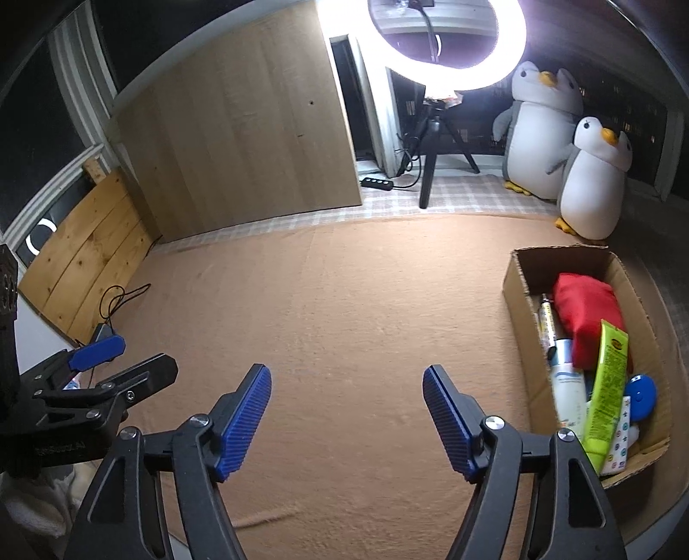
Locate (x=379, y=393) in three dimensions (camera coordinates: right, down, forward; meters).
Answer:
(0.035, 0.098, 0.263)

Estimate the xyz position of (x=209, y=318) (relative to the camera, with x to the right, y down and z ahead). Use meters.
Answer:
(-0.221, 0.031, 0.390)

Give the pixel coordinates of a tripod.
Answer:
[430, 142]

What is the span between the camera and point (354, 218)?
0.464m

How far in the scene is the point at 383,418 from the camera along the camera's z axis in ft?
0.804

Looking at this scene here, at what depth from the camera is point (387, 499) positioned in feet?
0.633

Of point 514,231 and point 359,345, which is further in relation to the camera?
point 514,231

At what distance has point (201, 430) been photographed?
0.066 m

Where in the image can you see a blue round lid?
(641,396)

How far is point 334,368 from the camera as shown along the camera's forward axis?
293 mm

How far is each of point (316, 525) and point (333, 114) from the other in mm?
560

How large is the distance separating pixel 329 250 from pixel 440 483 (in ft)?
1.156

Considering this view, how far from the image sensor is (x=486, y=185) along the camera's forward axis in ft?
1.475

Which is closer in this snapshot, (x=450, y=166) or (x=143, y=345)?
(x=143, y=345)

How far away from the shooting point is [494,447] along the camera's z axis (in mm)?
60

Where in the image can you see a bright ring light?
(448,48)

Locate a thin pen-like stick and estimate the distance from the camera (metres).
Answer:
[546,323], 0.219 metres

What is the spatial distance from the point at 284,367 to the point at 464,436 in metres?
0.266

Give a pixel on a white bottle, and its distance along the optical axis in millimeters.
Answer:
[567,384], 177 millimeters

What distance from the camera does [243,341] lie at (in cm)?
34.5

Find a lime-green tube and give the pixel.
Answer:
(607, 384)

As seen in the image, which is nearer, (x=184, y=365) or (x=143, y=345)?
(x=184, y=365)

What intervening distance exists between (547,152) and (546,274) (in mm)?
241
